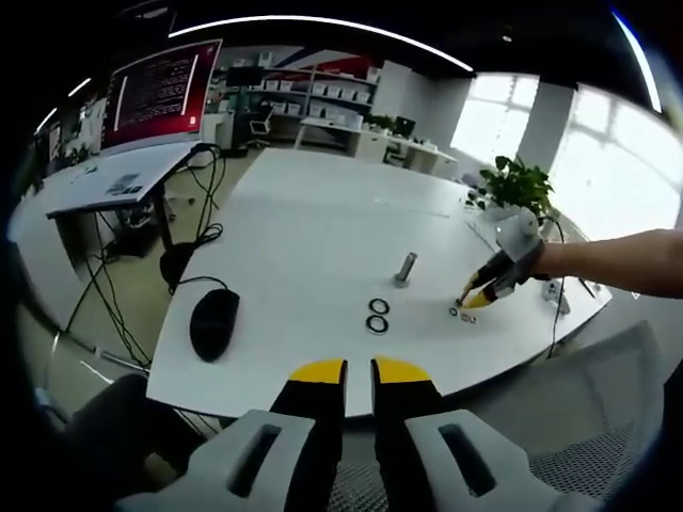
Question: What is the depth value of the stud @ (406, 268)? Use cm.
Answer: Depth: 40.0 cm.

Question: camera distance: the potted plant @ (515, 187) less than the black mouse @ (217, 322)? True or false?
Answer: False

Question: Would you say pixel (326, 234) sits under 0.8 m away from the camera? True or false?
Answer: True

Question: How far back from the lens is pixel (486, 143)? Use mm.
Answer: The depth is 3081 mm.

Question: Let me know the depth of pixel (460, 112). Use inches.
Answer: It's 143.8 in away.

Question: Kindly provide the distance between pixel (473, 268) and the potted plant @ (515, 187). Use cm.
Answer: ~63.5 cm

